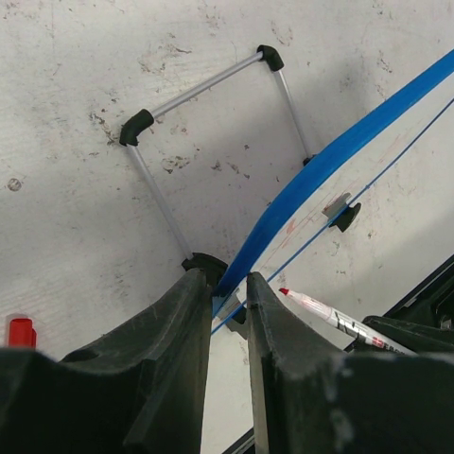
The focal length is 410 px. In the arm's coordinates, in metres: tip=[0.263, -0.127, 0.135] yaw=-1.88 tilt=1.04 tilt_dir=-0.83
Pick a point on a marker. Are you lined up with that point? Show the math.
Marker: pixel (357, 330)
Going straight down, the gripper lands at: (94, 251)
Offset right in the image ≈ 0.123 m
Offset up in the image ≈ -0.046 m
Image right, in the arm's axes = (cos(yaw), sin(yaw)) = (cos(-1.88), sin(-1.88)) = (-0.304, -0.953)
Image up, in the arm's axes = (-sin(yaw), cos(yaw)) = (0.953, -0.304)
Move = offset right · image right + offset up · image up = 0.123 · (-0.304, -0.953) + (-0.046) · (0.953, -0.304) = (-0.081, -0.103) m
Goal = tip + move = (0.263, -0.127) + (-0.081, -0.103) = (0.182, -0.230) m
Length of the move = √((-0.081)² + (-0.103)²) = 0.131 m
Lined up (within 0.02 m)? 0.131 ≥ 0.02, so no
